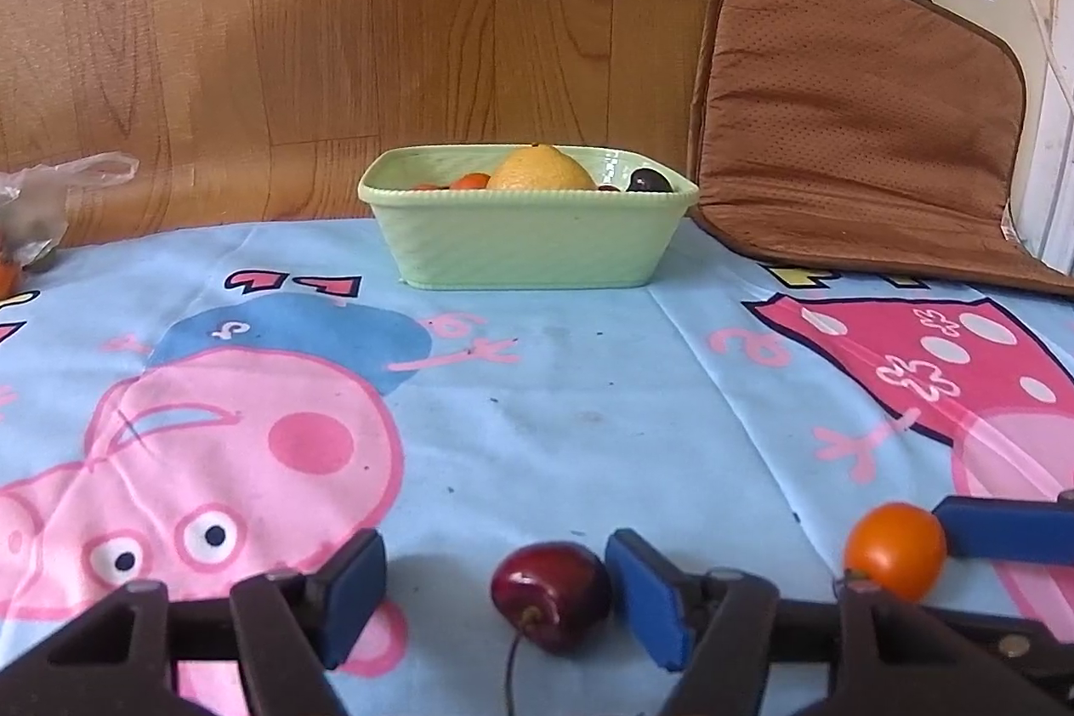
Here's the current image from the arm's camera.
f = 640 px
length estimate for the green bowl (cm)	15
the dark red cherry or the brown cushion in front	dark red cherry
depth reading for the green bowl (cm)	29
